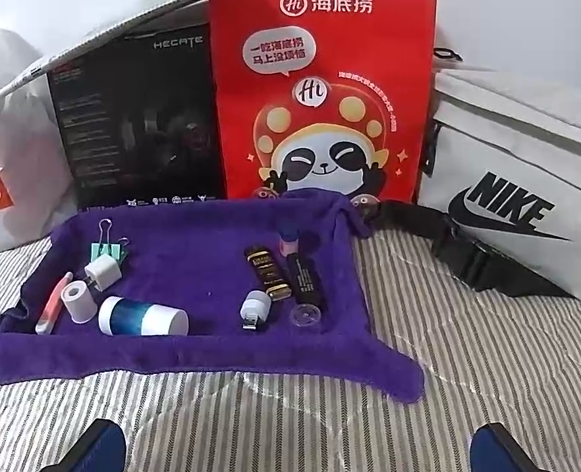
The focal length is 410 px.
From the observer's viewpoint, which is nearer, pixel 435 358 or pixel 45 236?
pixel 435 358

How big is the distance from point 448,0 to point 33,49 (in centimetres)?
58.0

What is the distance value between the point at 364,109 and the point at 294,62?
3.54 inches

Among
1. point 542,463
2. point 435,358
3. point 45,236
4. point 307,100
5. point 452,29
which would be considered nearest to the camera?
point 542,463

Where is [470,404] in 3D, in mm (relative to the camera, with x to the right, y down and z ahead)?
(141, 126, 271)

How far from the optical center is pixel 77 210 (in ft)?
1.71

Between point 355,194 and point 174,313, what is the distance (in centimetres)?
26.0

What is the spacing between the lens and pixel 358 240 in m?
0.45

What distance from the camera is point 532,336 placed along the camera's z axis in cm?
32.5

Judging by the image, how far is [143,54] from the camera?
1.319ft

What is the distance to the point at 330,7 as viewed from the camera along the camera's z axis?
1.197 ft

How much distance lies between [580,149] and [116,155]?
51.7cm

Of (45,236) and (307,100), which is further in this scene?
(45,236)

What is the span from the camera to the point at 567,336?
0.32 meters

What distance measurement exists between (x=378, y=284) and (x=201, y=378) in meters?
0.19

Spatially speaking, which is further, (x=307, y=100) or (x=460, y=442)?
(x=307, y=100)

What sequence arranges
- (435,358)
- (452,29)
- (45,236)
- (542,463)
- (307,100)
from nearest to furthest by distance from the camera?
(542,463)
(435,358)
(307,100)
(452,29)
(45,236)

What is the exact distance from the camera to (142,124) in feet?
1.48

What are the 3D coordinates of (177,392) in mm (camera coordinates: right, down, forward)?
(-90, 120, 292)

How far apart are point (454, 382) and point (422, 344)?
0.150 feet

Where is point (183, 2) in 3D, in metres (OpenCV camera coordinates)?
(-0.092, -0.209, 0.306)

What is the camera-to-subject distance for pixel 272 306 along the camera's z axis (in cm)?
36.3

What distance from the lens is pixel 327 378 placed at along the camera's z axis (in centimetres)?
29.9
